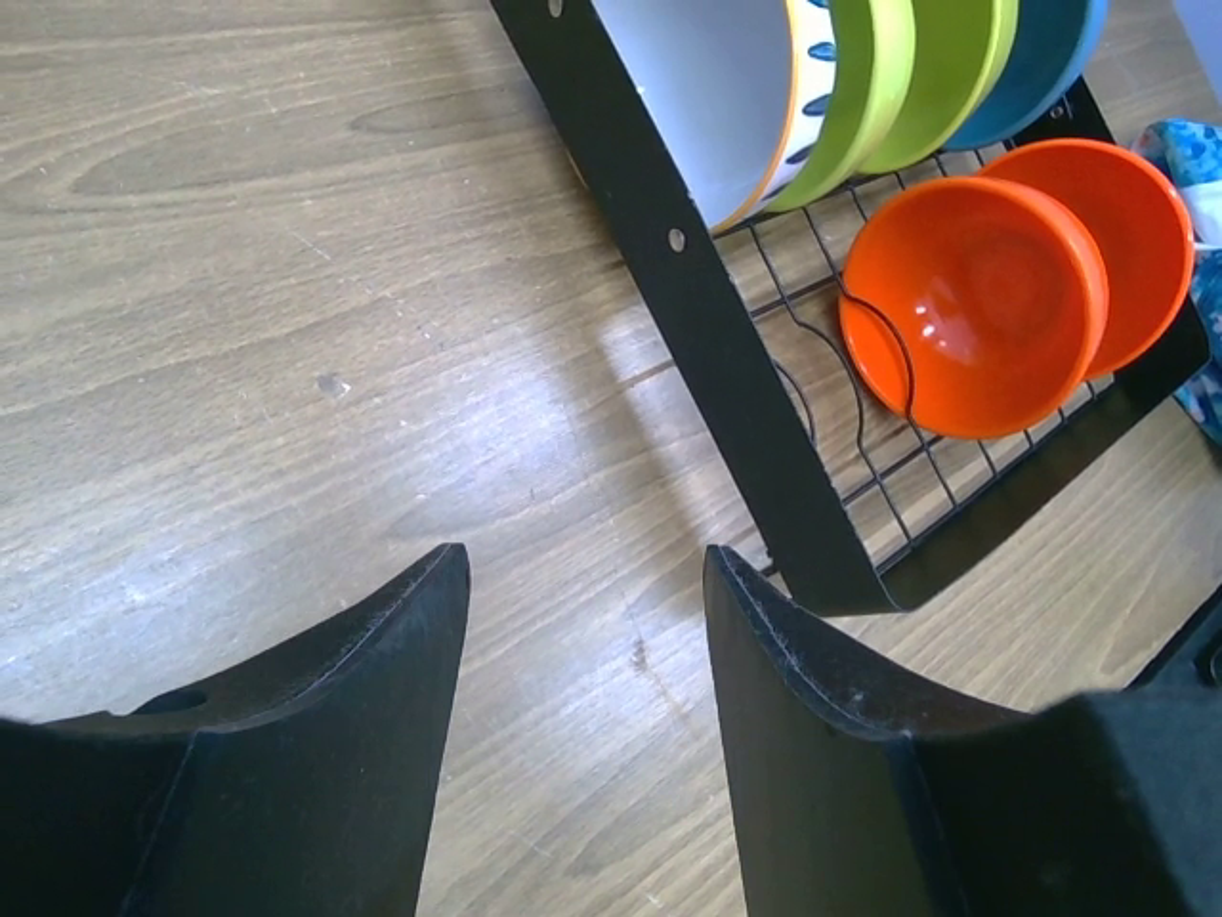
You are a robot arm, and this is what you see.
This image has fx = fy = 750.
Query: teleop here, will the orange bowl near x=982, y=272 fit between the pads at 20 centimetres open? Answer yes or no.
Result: yes
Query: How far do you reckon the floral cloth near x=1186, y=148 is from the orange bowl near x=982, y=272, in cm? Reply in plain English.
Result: From the floral cloth near x=1186, y=148 to the orange bowl near x=982, y=272 it is 30.9 centimetres.
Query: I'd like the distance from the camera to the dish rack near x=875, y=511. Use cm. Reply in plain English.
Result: The estimated depth of the dish rack near x=875, y=511 from the camera is 35.4 centimetres.
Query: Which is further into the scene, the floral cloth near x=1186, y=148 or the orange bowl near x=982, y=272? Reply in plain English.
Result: Of the pair the floral cloth near x=1186, y=148 and the orange bowl near x=982, y=272, the one farther out is the floral cloth.
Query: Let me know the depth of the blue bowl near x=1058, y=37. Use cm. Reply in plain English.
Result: The camera is separated from the blue bowl near x=1058, y=37 by 33.7 centimetres.
